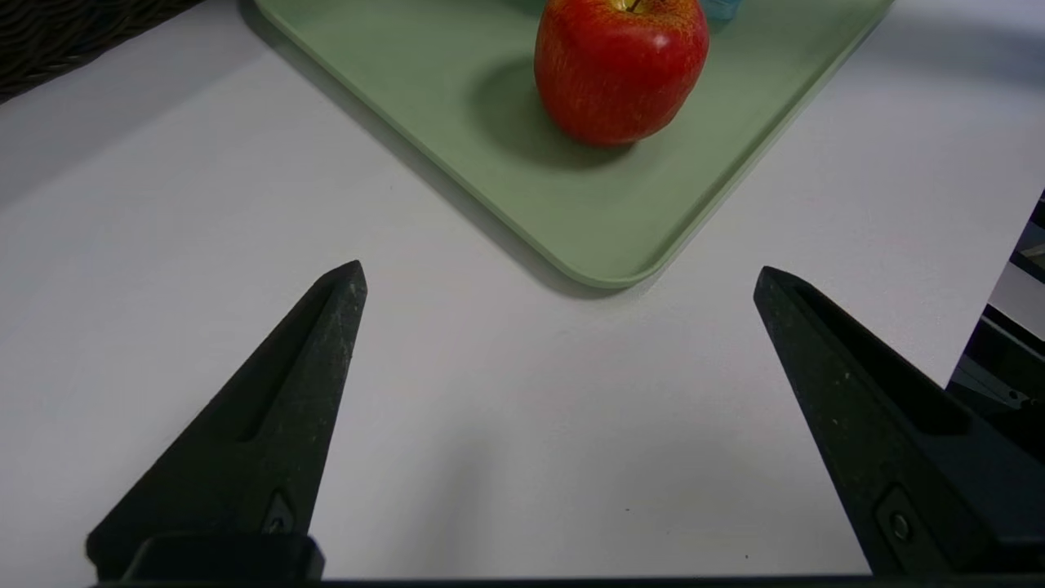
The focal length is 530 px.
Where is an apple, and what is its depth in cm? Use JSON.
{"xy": [622, 47], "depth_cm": 21.5}
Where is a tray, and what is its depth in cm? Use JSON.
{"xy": [429, 58], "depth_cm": 28.2}
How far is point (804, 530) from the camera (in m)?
0.216
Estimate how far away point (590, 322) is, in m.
0.239
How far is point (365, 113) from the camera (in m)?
0.266
